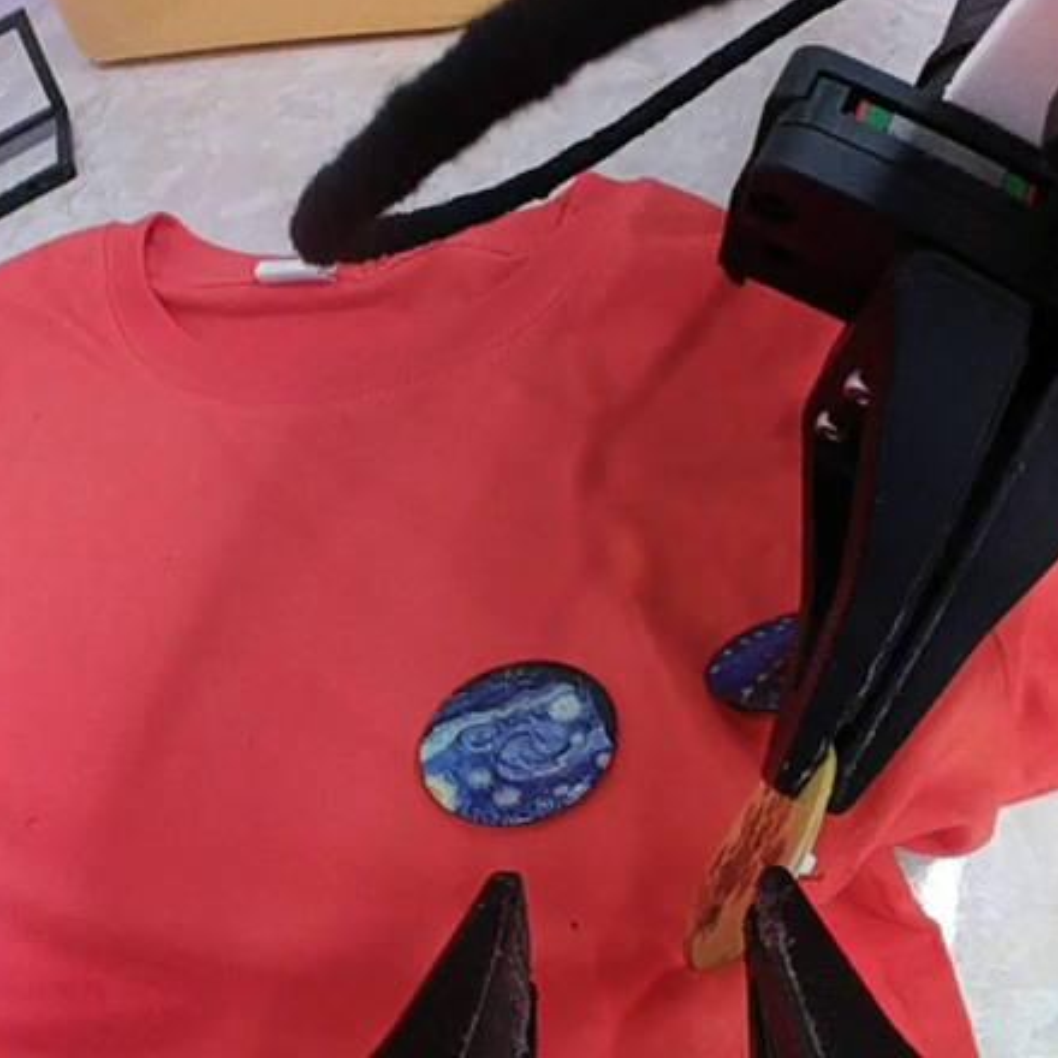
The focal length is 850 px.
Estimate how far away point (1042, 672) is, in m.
0.193
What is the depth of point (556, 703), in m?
0.192
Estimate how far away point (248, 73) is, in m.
0.374
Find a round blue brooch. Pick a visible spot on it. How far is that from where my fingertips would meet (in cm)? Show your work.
Where the fingertips would meet: pixel (637, 902), depth ≈ 9.4 cm
Round blue brooch: pixel (518, 741), depth ≈ 18.7 cm
Forward = object depth − fingertip depth = 18.7 − 9.4 = 9.3 cm
Right of the fingertips ≈ -2.6 cm
Down from the fingertips ≈ 0.8 cm
Straight-line distance = √(forward² + right² + down²) = √(9.3² + (-2.6)² + 0.8²) = 9.7 cm
